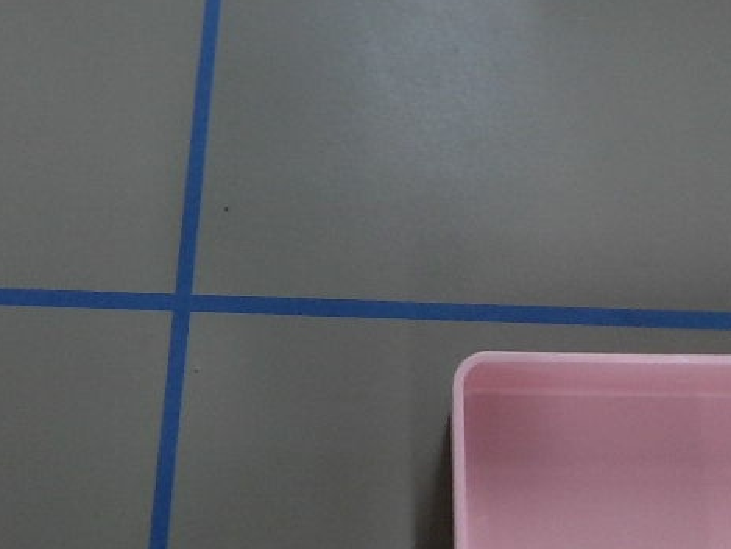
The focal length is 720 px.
Q1. What distance is there between point x=49, y=164 and point x=688, y=414? (in meters) Reply in plain English.
A1. Looks like 0.404 m.

Q2. How far away from the viewer does point x=688, y=414 sit? (in meters) Reply in plain English.
A2. 0.400 m.

Q3. So how far away from us is point x=298, y=200 in this picture? (in meters) Reply in plain English.
A3. 0.437 m or so.

Q4. What's the z-distance of point x=25, y=11 from the camera? (in meters) Reply in plain English.
A4. Roughly 0.468 m from the viewpoint.

Q5. I'd like to know the distance between point x=103, y=192 and point x=594, y=323. (in meters) Reply in plain English.
A5. I'd say 0.303 m.

Q6. What is the distance between the camera and point x=103, y=192? (in meters) Reply in plain English.
A6. 0.440 m.

